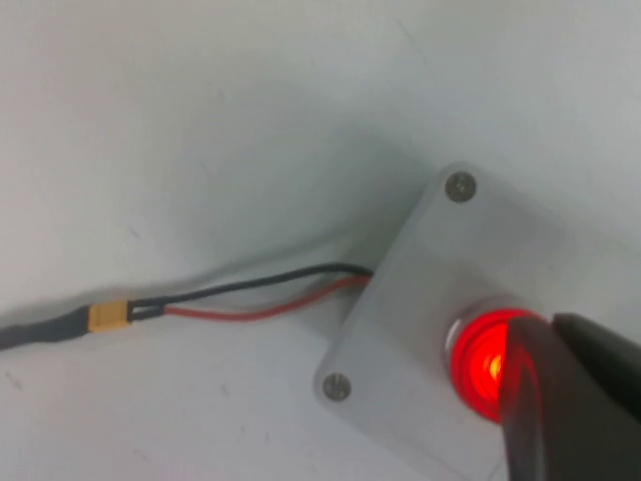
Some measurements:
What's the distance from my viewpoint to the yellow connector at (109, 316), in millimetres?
234 millimetres
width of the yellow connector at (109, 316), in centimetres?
1.0 centimetres
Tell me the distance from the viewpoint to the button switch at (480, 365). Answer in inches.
5.3 inches
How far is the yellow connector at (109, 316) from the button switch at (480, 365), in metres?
0.152 metres
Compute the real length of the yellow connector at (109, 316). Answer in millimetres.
15 millimetres
